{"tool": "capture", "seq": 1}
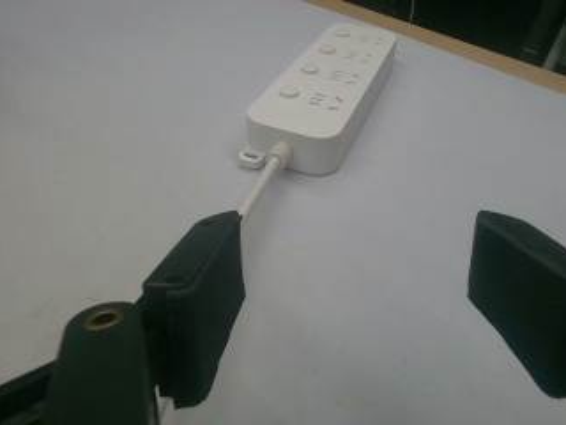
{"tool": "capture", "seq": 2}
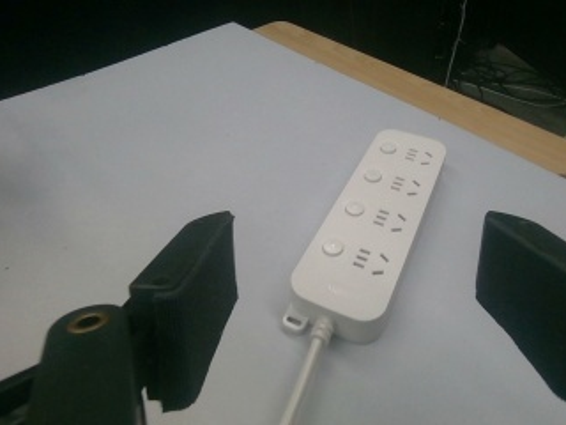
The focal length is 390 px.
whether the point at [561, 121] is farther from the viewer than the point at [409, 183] Yep
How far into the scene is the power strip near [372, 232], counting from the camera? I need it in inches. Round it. About 11 inches
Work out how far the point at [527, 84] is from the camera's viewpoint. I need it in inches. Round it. About 70 inches
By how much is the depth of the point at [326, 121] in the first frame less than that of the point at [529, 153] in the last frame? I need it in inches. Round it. 6 inches
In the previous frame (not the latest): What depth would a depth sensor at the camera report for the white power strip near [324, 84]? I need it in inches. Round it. About 11 inches
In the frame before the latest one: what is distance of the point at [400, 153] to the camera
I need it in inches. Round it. About 11 inches
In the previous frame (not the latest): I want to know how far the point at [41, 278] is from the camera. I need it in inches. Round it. About 8 inches
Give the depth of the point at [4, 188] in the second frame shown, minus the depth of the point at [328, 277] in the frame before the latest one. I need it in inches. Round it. 7 inches
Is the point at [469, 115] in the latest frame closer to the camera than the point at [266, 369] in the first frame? Nope
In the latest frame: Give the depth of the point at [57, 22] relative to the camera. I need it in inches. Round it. About 22 inches
